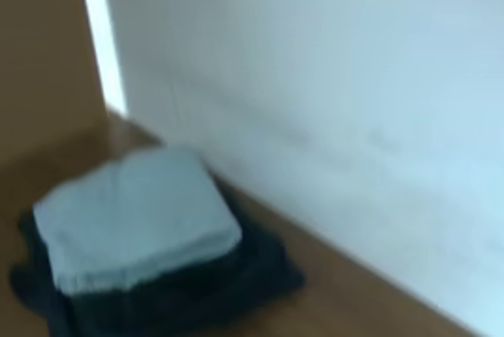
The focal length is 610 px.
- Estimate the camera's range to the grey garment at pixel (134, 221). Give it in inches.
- Its depth is about 26.7 inches.
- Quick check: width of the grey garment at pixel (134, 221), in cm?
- Probably around 19.5 centimeters.
